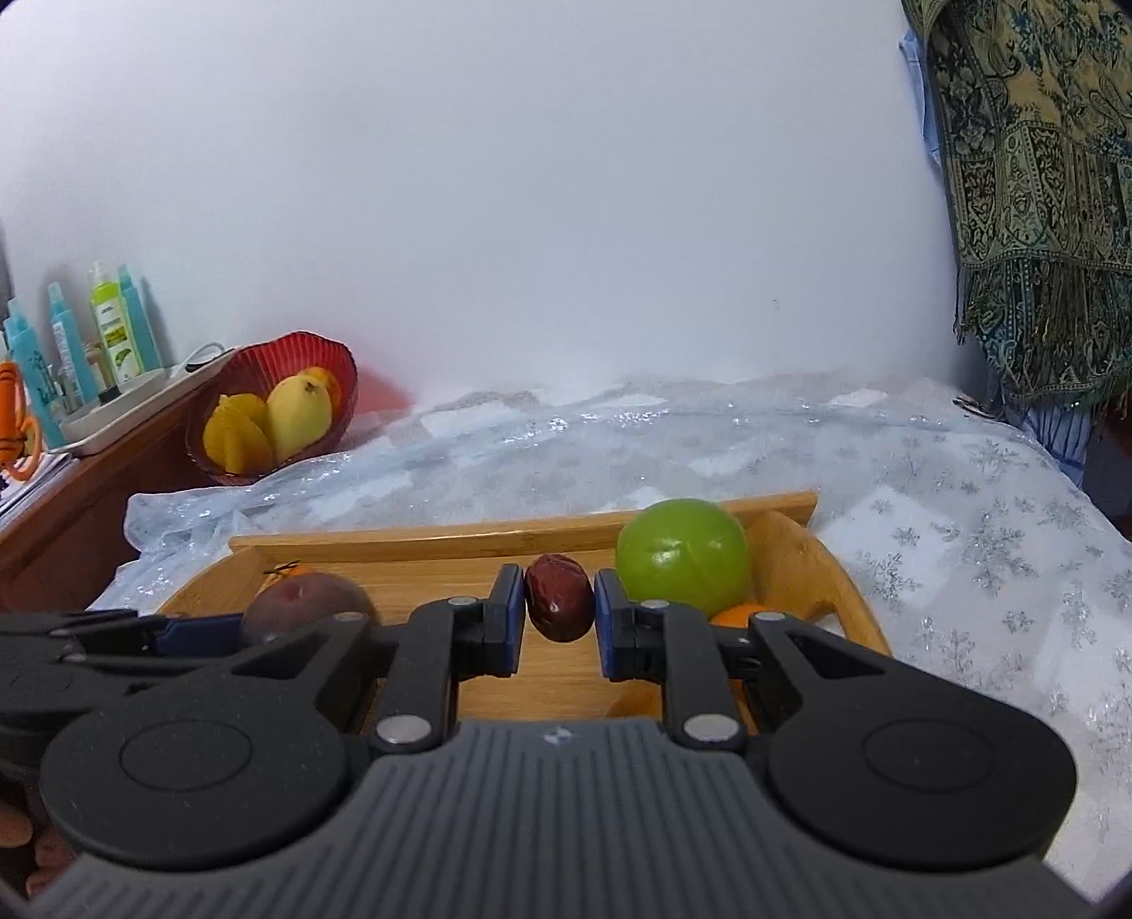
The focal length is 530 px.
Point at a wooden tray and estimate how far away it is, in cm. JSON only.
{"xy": [407, 569], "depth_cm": 29.7}
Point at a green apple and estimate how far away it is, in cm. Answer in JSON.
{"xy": [681, 550], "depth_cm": 19.7}
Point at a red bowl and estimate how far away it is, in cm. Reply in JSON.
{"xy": [253, 368], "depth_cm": 58.2}
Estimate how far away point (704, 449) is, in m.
0.39
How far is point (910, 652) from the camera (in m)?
0.19
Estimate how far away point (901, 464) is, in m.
0.32
